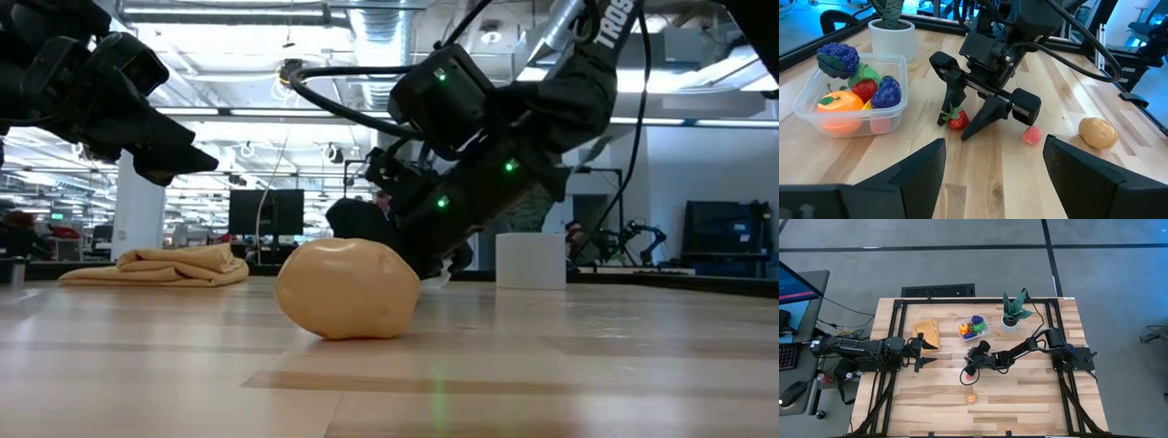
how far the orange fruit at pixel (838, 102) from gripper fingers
22.2 cm
